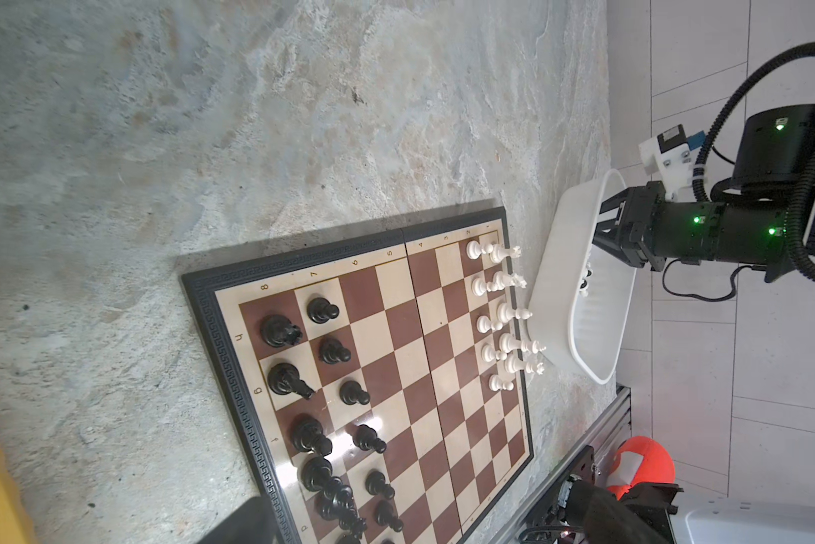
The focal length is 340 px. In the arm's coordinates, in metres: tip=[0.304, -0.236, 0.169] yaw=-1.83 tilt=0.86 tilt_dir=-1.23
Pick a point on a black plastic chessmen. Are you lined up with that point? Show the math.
Black plastic chessmen: pixel (282, 333)
Where the gripper would land, going straight down: (257, 411)
Offset right in the picture ≈ 0.012 m
Offset up in the picture ≈ 0.042 m
Picture right, in the arm's axes = (cos(yaw), sin(yaw)) = (cos(-1.83), sin(-1.83)) = (-0.256, -0.967)
Picture up, in the arm's axes = (-sin(yaw), cos(yaw)) = (0.967, -0.256)
Move = offset right × picture right + offset up × picture up = 0.012 × (-0.256, -0.967) + 0.042 × (0.967, -0.256) = (0.038, -0.022) m
Goal = tip + move = (0.304, -0.236) + (0.038, -0.022) = (0.342, -0.258) m
Length of the move = √(0.038² + (-0.022)²) = 0.044 m
Lined up (within 0.02 m)? 0.044 ≥ 0.02, so no
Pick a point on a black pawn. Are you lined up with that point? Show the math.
Black pawn: pixel (322, 310)
Where the gripper would land, going straight down: (257, 411)
Offset right in the picture ≈ 0.033 m
Offset up in the picture ≈ 0.054 m
Picture right, in the arm's axes = (cos(yaw), sin(yaw)) = (cos(-1.83), sin(-1.83)) = (-0.256, -0.967)
Picture up, in the arm's axes = (-sin(yaw), cos(yaw)) = (0.967, -0.256)
Move = offset right × picture right + offset up × picture up = 0.033 × (-0.256, -0.967) + 0.054 × (0.967, -0.256) = (0.044, -0.046) m
Goal = tip + move = (0.304, -0.236) + (0.044, -0.046) = (0.348, -0.282) m
Length of the move = √(0.044² + (-0.046)²) = 0.064 m
Lined up (within 0.02 m)? 0.064 ≥ 0.02, so no
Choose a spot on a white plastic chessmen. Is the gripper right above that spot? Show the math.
White plastic chessmen: pixel (505, 312)
Where the gripper would land, going straight down: (257, 411)
Offset right in the picture ≈ 0.236 m
Offset up in the picture ≈ 0.052 m
Picture right, in the arm's axes = (cos(yaw), sin(yaw)) = (cos(-1.83), sin(-1.83)) = (-0.256, -0.967)
Picture up, in the arm's axes = (-sin(yaw), cos(yaw)) = (0.967, -0.256)
Move = offset right × picture right + offset up × picture up = 0.236 × (-0.256, -0.967) + 0.052 × (0.967, -0.256) = (-0.010, -0.242) m
Goal = tip + move = (0.304, -0.236) + (-0.010, -0.242) = (0.294, -0.478) m
Length of the move = √((-0.010)² + (-0.242)²) = 0.242 m
Lined up (within 0.02 m)? 0.242 ≥ 0.02, so no
